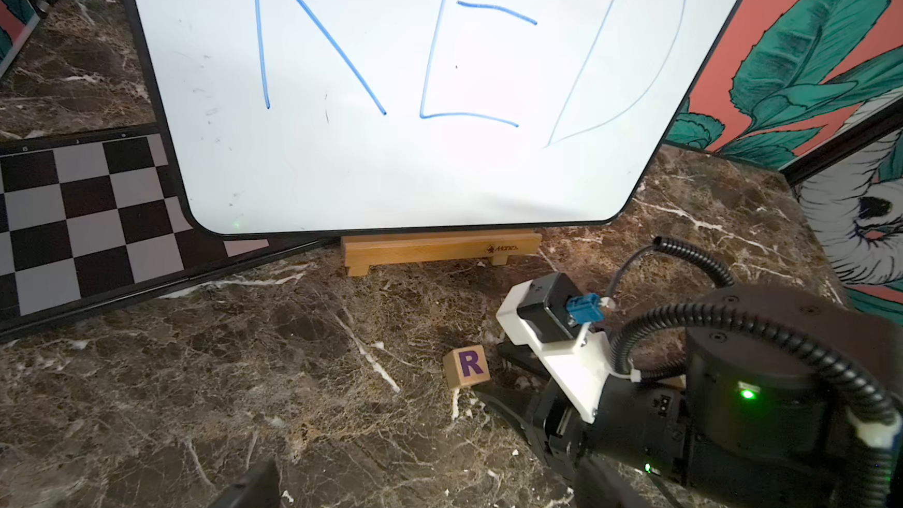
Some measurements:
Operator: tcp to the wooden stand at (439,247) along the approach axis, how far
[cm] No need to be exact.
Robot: 22 cm ahead.
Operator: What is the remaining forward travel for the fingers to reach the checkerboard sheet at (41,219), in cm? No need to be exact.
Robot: Around 18 cm forward.
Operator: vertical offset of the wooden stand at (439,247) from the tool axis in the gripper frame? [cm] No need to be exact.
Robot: Shift 3 cm down.
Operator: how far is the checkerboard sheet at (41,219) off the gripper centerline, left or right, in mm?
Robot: It comes to 277 mm to the left.
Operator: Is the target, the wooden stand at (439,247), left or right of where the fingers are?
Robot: Right, that's it.
